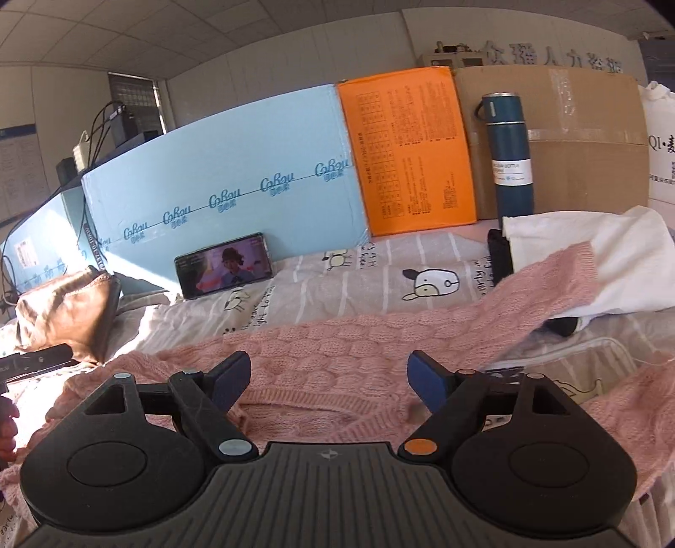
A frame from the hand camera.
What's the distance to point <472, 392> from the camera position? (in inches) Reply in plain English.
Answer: 3.1in from the camera.
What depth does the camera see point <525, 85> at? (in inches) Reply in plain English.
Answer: I'd say 14.7in.
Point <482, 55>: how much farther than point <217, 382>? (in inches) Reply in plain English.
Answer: Approximately 101.5in.
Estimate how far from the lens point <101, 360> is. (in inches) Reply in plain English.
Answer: Estimated at 13.2in.
